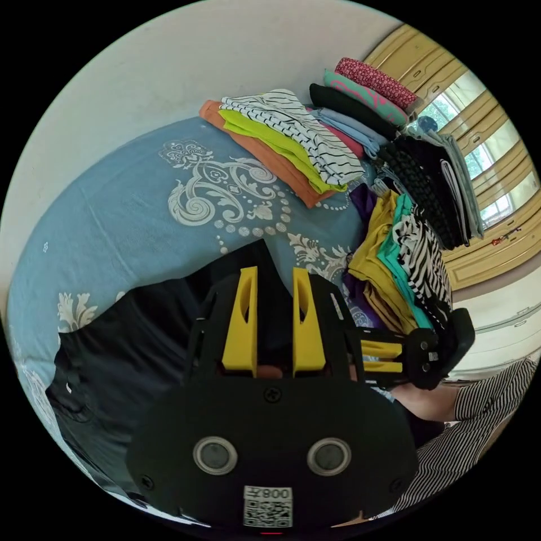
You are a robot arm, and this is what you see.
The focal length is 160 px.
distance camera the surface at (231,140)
roughly 39.8 centimeters
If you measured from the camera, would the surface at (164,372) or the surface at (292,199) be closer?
the surface at (164,372)
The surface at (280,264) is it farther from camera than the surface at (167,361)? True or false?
true
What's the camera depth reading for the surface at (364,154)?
roughly 62.5 centimeters
